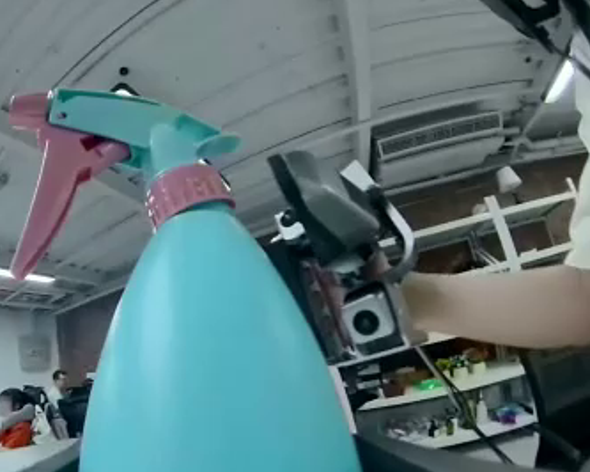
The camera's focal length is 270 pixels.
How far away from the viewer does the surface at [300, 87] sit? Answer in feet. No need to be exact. 7 ft.
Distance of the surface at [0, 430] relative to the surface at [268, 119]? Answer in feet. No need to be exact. 10 ft.
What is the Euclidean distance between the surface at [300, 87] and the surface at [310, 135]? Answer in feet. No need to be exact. 2 ft.
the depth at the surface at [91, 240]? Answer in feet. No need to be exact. 9 ft.
